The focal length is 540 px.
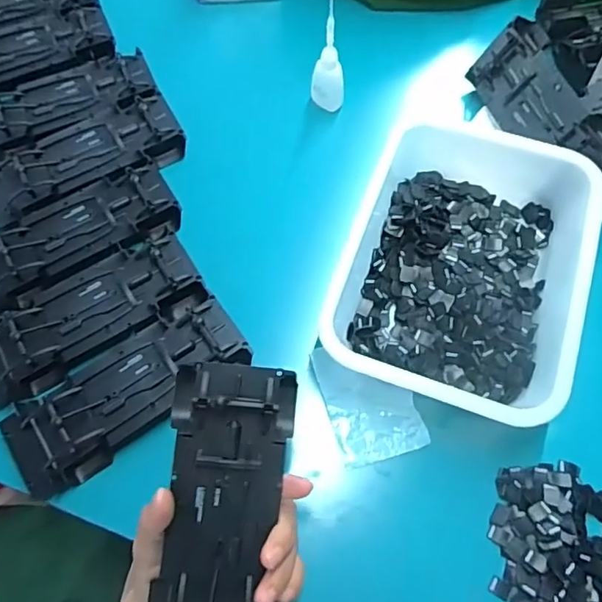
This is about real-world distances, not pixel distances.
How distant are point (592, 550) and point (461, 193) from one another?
313 mm

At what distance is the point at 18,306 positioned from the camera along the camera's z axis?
0.47 metres

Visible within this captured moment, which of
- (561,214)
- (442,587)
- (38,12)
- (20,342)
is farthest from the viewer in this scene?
(38,12)

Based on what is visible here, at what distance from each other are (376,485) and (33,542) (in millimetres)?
1025

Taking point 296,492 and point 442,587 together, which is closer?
point 296,492

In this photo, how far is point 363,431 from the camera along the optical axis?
42.9 centimetres

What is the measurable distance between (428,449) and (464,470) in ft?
0.10

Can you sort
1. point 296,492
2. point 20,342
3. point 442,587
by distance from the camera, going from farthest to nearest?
point 20,342, point 442,587, point 296,492

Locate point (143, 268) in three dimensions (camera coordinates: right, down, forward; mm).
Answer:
(-135, -28, 466)

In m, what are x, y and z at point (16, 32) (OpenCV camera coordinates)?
(-0.301, -0.284, 0.577)

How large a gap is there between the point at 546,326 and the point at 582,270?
0.05 metres

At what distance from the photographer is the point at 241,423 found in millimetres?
335

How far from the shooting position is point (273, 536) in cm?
32.2

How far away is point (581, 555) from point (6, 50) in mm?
700

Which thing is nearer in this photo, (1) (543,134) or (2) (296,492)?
(2) (296,492)

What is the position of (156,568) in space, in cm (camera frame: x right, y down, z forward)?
(-8.7, 16.2, 32.5)

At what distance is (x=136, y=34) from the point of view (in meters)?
0.59

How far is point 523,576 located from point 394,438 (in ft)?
0.42

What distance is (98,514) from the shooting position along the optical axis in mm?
430

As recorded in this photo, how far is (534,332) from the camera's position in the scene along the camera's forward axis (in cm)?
44.0

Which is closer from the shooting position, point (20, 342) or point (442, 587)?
point (442, 587)

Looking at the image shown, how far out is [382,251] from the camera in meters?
0.48

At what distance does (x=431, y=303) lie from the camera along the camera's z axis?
0.46 m
